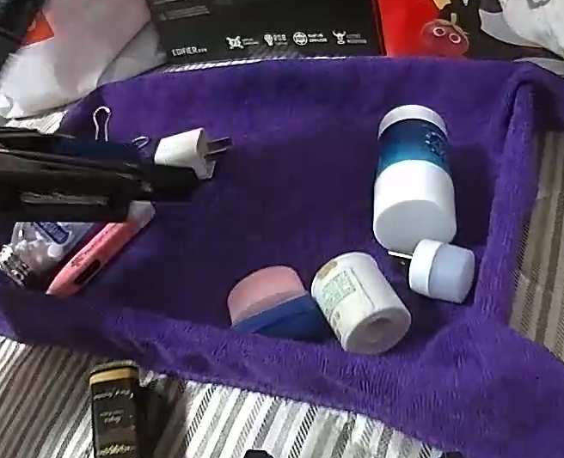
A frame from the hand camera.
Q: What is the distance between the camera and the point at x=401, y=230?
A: 22 centimetres
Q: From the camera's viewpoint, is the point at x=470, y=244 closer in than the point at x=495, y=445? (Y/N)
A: N
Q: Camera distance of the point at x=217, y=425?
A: 21 centimetres
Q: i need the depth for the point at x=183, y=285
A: 26 centimetres
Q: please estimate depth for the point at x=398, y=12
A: 34 centimetres
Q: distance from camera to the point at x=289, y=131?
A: 33 centimetres
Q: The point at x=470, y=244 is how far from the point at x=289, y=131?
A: 15 centimetres
